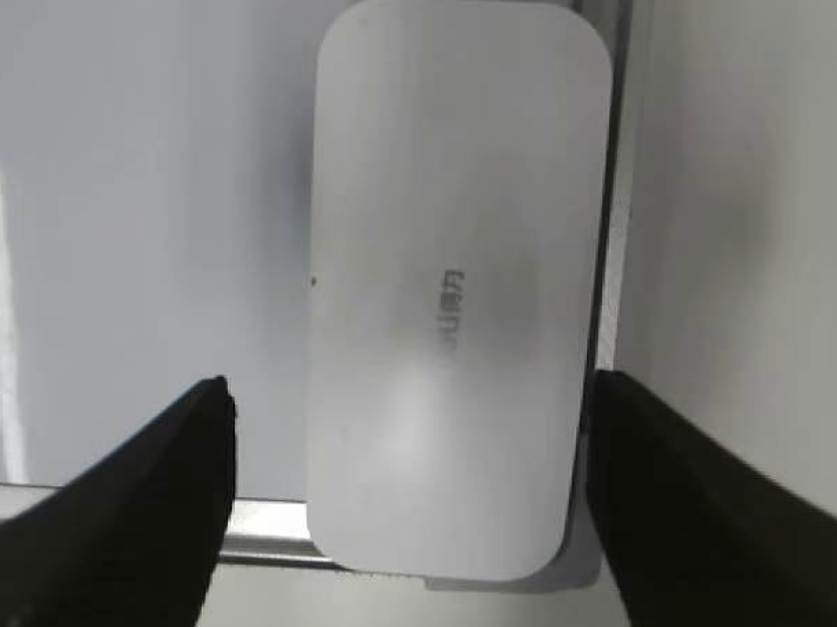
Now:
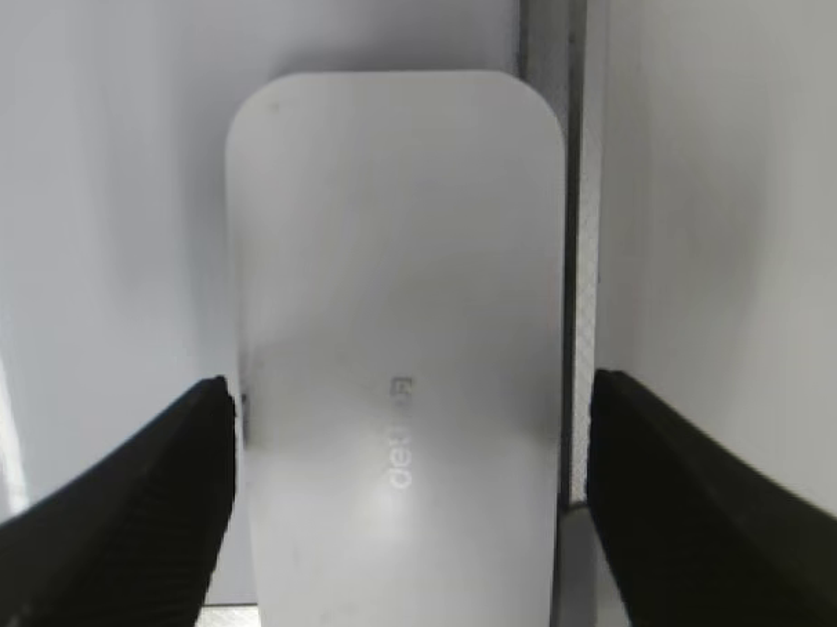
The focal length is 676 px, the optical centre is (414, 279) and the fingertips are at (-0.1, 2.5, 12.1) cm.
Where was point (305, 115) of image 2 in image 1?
[389, 33]
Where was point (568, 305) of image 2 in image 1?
[600, 261]
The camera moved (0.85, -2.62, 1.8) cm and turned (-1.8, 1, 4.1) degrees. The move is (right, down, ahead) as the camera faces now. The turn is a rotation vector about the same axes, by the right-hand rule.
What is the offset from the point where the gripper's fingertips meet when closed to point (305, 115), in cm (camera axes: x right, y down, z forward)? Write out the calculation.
In image 1: (389, 33)
Lens distortion: small
Corrected for the turn = (389, 33) rotated by (1.8, -1, -4.1) degrees = (358, 11)
Parallax in y = 11 - 115 = -104 px
Pixels from centre = 11 - 279 = -268 px
Depth = (focal length * move down - pixels from centre * move ahead) / parallax = (676 * (-2.62) - (-268) * 1.8) / (-104) = (-1771.12 - (-482.4)) / (-104) = -1288.72 / (-104) = 12.4 cm
Right of the camera = (x - centre x) * depth / focal length = (305 - 414) * 12.4 / 676 = -2.0 cm
Down from the camera = (y - centre y) * depth / focal length = (115 - 279) * 12.4 / 676 = -3.0 cm
From the fingertips = (right, down, depth) - fingertips = (-2.0, -3.0, 12.4) - (-0.1, 2.5, 12.1) = (-1.9, -5.5, 0.3) cm
Between the fingers? no
